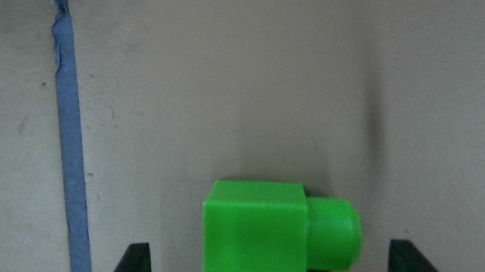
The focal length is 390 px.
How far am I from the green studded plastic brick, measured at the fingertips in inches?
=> 1.0
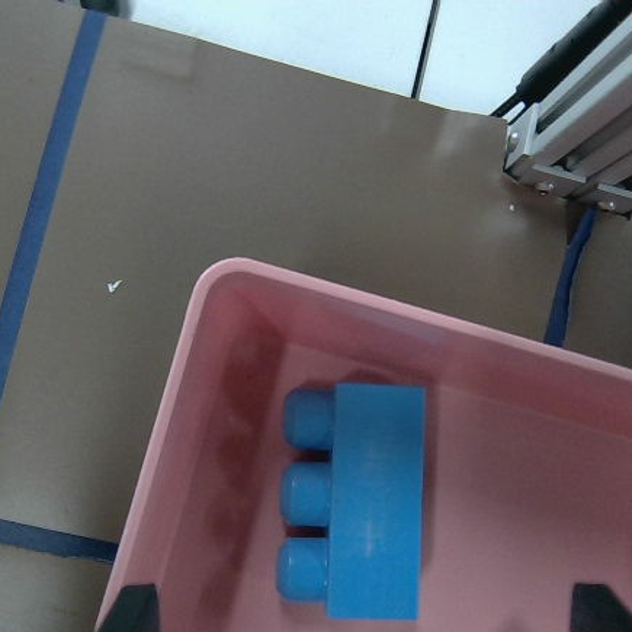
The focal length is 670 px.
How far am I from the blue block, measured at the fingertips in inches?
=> 4.5
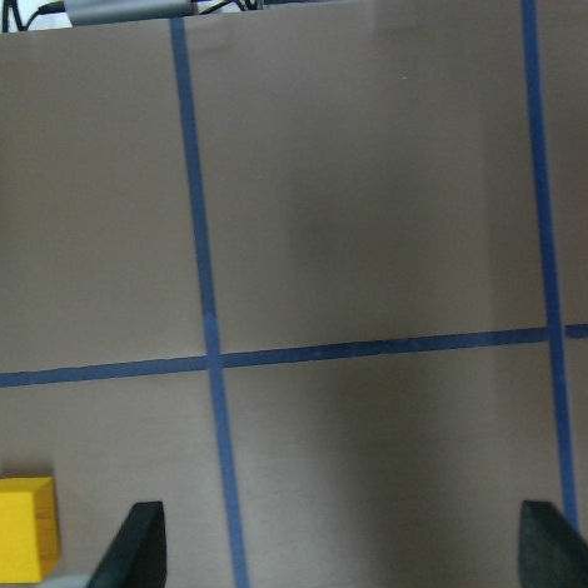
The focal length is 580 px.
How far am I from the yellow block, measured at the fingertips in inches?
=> 13.0
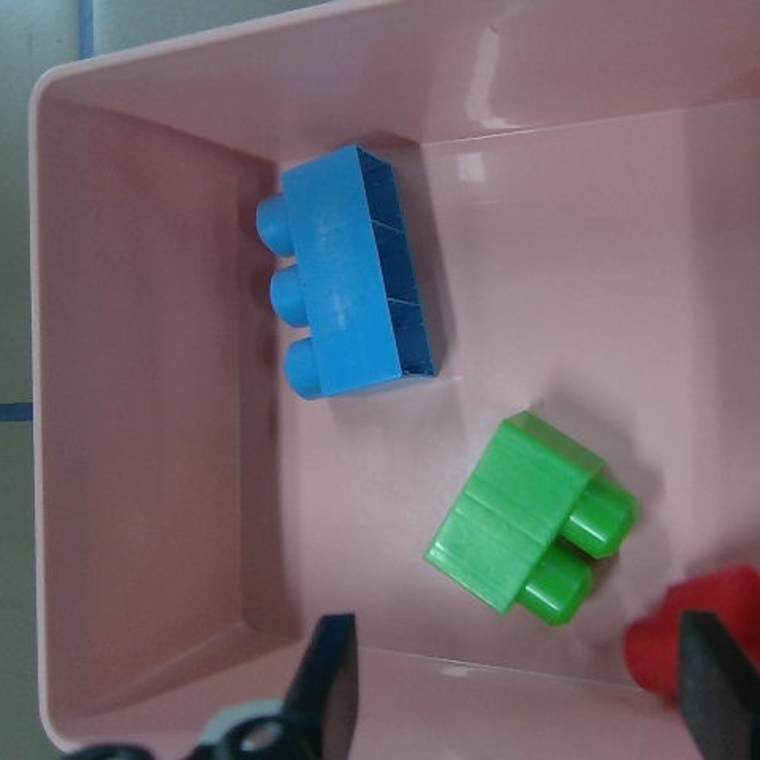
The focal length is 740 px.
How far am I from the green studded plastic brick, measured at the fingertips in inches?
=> 4.1
